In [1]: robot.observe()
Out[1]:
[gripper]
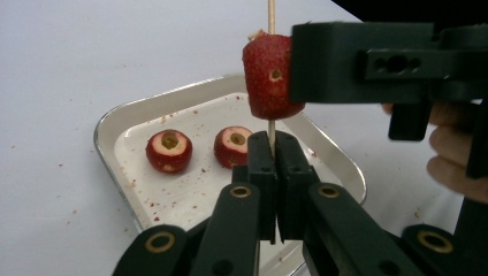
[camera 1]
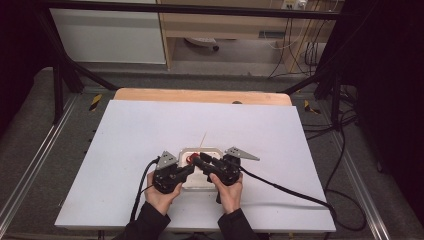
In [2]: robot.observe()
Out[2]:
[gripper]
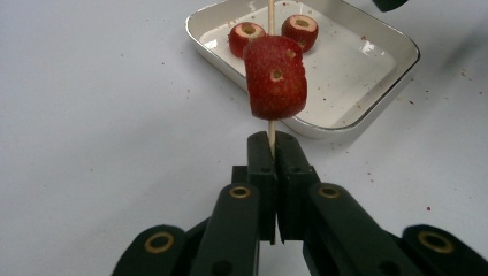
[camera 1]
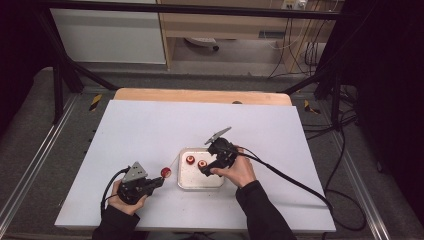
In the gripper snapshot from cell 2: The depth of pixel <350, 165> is 15.4 centimeters.
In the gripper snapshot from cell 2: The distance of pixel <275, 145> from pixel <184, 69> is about 12.3 centimeters.
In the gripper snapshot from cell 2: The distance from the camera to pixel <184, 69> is 18.6 centimeters.
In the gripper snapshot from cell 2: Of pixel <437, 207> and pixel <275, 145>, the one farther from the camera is pixel <437, 207>.
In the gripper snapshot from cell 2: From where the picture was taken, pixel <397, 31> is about 21.4 centimeters away.
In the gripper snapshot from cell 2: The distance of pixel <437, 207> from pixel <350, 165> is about 5.3 centimeters.
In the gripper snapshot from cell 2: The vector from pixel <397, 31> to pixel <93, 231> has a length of 26.4 centimeters.
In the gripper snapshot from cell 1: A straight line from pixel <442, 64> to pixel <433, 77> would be 0.4 centimeters long.
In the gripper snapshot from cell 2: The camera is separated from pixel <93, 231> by 11.8 centimeters.
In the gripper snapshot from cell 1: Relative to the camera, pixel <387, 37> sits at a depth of 7.1 centimeters.
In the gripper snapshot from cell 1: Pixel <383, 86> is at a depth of 7.5 centimeters.
